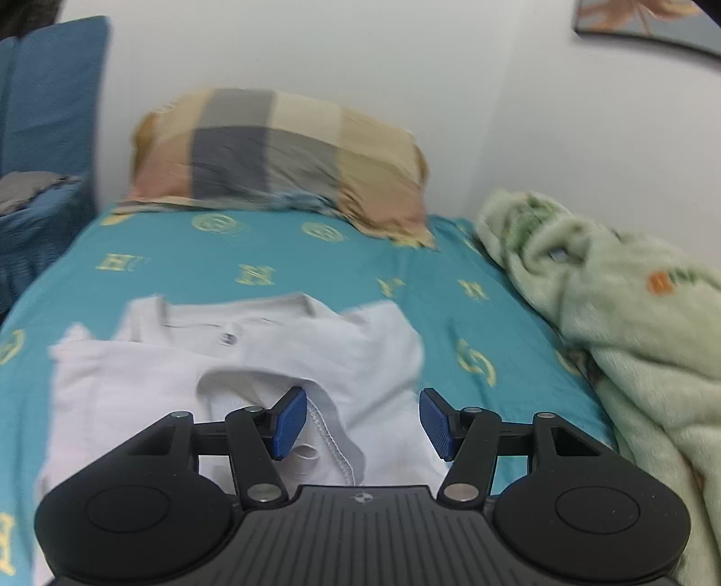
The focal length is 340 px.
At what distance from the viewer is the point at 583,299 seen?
40.9cm

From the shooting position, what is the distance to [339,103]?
0.85 meters

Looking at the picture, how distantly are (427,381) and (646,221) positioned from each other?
69.1 cm

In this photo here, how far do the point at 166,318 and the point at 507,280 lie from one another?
0.59 meters

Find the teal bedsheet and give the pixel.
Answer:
(280, 252)

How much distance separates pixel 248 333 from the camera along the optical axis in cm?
31.2

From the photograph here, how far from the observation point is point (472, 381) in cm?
35.1

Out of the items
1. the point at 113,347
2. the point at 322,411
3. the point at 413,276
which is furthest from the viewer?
the point at 413,276

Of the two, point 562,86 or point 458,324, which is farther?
point 562,86

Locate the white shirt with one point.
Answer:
(234,360)

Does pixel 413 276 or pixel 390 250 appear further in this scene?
pixel 390 250

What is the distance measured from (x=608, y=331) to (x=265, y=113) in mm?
784

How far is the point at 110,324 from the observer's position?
270 millimetres

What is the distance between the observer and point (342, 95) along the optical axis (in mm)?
844

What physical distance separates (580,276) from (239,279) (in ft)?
1.58

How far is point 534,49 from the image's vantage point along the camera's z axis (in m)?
0.77

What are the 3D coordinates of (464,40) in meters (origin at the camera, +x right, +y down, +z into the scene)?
(0.340, -0.928, 0.818)

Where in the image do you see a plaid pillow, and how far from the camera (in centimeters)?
(280,158), 65.1 centimeters

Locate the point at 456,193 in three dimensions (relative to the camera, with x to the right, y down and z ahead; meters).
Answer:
(0.333, -0.441, 1.135)

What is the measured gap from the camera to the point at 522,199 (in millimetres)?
651
